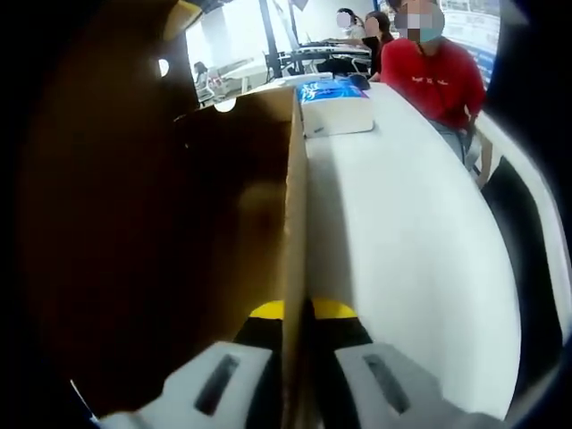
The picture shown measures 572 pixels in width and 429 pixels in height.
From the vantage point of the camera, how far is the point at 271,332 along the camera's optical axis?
3.00 inches

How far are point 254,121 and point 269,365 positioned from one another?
8.20 inches

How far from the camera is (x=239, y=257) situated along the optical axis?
15.2 centimetres

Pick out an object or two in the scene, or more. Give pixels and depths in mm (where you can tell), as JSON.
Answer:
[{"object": "white-and-blue box", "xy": [335, 107], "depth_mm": 220}, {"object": "upright cardboard lid", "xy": [295, 206]}]

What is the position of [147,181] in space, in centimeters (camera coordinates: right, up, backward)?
(-14.1, 3.3, -13.2)

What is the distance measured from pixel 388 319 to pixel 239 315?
0.108 m

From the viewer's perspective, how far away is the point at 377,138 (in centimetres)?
23.6

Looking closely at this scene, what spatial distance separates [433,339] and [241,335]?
0.424ft

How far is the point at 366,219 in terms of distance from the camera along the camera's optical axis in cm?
16.1

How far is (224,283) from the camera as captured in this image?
13.9cm

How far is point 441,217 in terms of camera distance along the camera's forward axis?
14.6cm

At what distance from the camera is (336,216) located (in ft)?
0.552

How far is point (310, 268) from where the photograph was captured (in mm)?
142

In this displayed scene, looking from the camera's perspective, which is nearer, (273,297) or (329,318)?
(329,318)

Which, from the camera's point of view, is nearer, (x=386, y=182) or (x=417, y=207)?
(x=417, y=207)

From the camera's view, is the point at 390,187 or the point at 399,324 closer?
the point at 399,324

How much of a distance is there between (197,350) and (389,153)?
0.289 metres

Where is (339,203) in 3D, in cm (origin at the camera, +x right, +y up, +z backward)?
(3.8, 1.3, -17.7)
